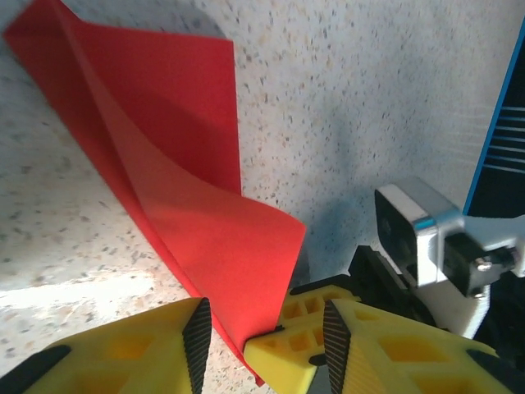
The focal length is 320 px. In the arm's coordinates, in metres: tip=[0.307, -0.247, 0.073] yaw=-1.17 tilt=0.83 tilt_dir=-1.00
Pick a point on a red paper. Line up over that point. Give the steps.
Red paper: pixel (144, 98)
Where the gripper would land: (164, 248)
Error right in the picture ≈ 0.001 m
Error up in the picture ≈ 0.058 m
Picture right, in the arm's axes = (cos(yaw), sin(yaw)) = (cos(-1.17), sin(-1.17)) = (0.390, -0.921)
Picture up, in the arm's axes = (-sin(yaw), cos(yaw)) = (0.921, 0.390)
Move = error right · picture right + error up · picture up = 0.001 · (0.390, -0.921) + 0.058 · (0.921, 0.390) = (0.054, 0.022) m
Target = tip + move = (0.307, -0.247) + (0.054, 0.022) = (0.361, -0.225) m
Length of the move = √(0.054² + 0.022²) = 0.058 m
Lined up before the move (within 0.02 m)? 0.058 ≥ 0.02, so no
